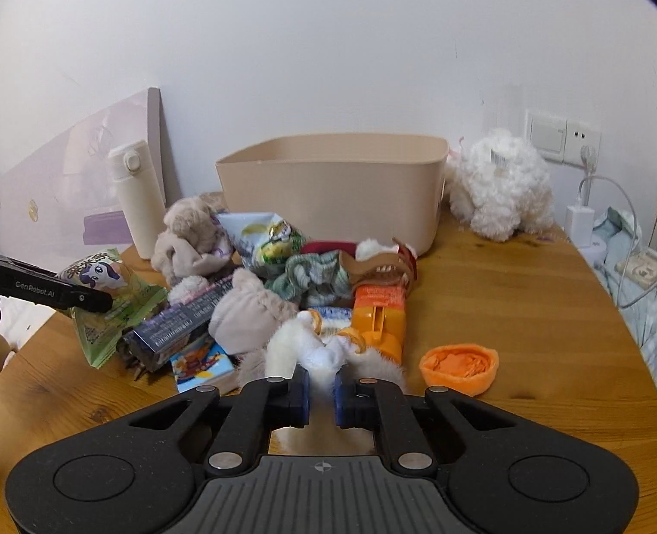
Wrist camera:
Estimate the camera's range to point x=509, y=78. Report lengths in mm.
Estimated at 436 mm.

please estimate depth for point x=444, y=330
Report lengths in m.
It's 0.261 m away.

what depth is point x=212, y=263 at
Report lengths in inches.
Depth: 11.4 in.

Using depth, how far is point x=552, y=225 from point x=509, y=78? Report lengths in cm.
My estimate is 27.2 cm.

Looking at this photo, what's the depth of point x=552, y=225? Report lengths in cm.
Approximately 42.7 cm.

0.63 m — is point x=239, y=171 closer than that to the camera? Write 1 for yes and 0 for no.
1

